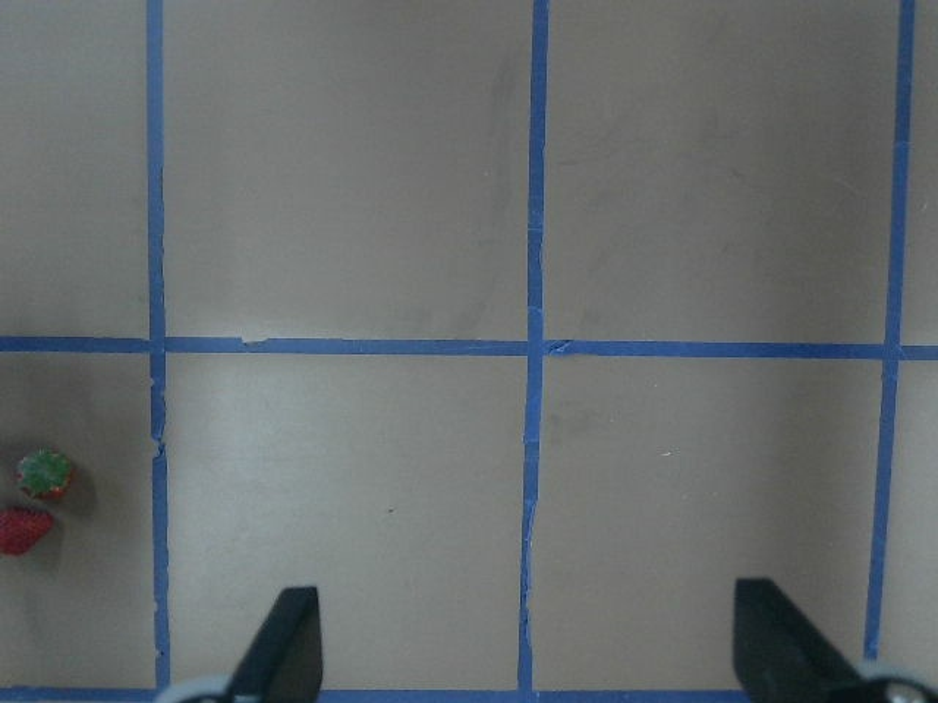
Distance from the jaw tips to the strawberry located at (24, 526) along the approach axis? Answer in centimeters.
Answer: about 25.3 cm
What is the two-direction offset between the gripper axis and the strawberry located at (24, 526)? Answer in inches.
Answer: 11.6 in left, then 3.1 in down
